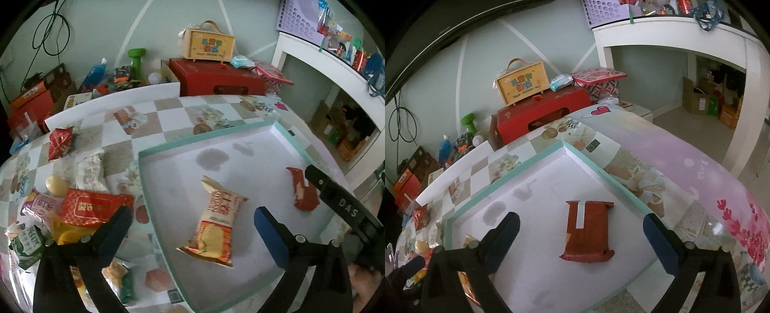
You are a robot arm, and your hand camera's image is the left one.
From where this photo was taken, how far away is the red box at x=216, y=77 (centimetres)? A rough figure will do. The red box at x=216, y=77 sits about 41 cm away.
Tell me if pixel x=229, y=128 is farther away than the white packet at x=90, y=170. Yes.
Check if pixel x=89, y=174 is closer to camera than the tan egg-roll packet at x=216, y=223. No.
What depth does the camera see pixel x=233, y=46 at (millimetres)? Its depth is about 449 mm.
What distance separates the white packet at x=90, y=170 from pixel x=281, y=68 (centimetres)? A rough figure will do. Just about 93 cm.
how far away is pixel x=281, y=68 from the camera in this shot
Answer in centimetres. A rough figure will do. That's 57 cm.
